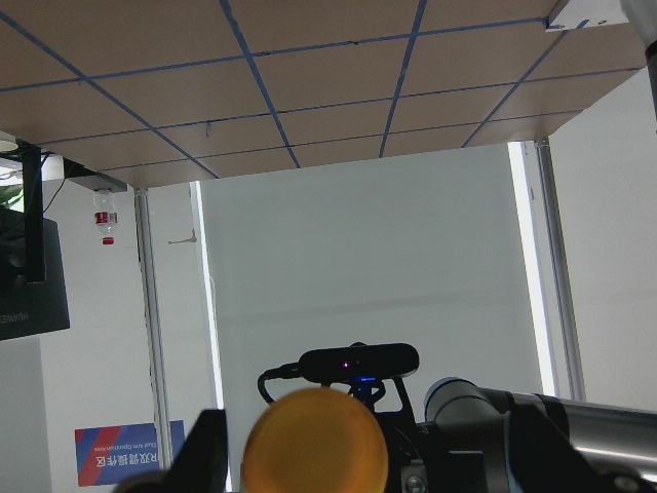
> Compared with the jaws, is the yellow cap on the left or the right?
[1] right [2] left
[2]
